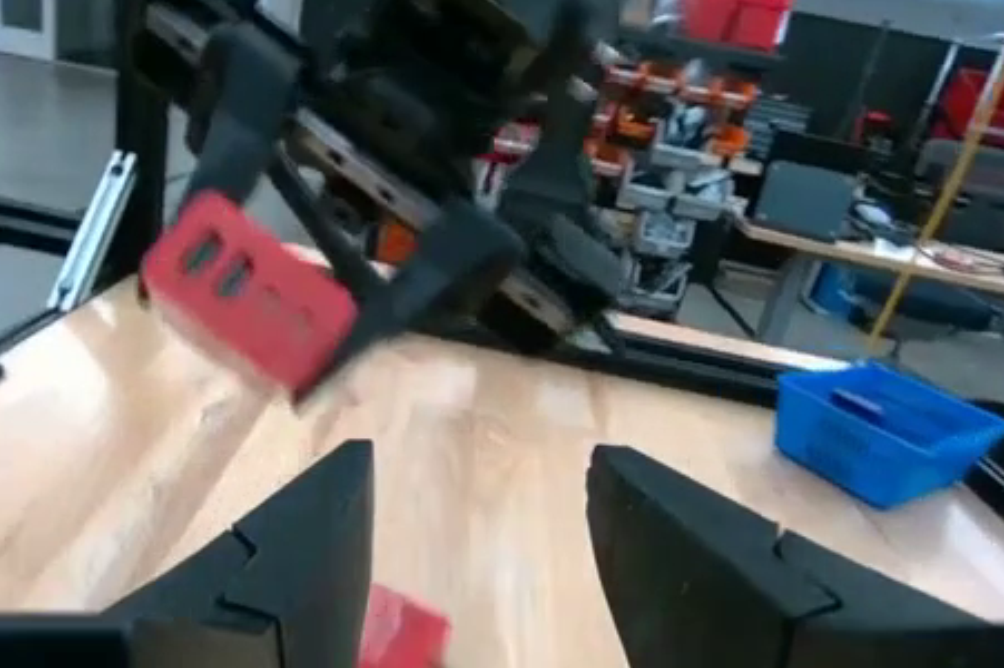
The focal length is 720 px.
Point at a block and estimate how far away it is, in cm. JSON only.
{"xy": [250, 292], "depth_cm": 16.8}
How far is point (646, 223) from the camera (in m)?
2.160
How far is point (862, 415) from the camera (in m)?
0.516
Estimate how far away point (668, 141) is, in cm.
205.2
